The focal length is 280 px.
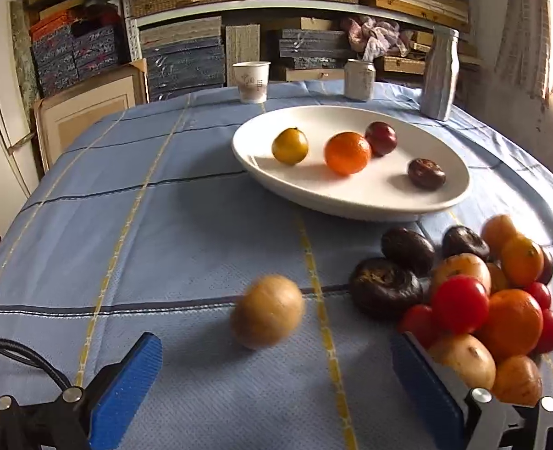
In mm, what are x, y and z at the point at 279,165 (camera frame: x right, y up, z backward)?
(3, 62, -289)

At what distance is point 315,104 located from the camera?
1.708 feet

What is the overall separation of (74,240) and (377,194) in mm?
295

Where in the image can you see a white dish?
[372, 198]

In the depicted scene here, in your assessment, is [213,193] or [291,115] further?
[291,115]

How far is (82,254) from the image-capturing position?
20.9 centimetres

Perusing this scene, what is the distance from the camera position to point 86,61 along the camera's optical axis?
3.373 feet

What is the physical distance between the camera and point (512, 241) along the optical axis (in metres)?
0.16

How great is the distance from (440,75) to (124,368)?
642 mm

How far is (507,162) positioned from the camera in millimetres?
364

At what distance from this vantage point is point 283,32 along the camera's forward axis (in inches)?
45.37

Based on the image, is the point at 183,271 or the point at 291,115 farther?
the point at 291,115

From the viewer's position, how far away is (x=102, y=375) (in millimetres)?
68

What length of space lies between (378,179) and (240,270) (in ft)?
0.56

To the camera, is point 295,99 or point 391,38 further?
point 391,38

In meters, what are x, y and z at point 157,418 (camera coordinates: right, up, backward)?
(-0.064, -0.099, -0.112)

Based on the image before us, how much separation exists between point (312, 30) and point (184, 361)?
1489 mm

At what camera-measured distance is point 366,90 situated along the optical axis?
534mm
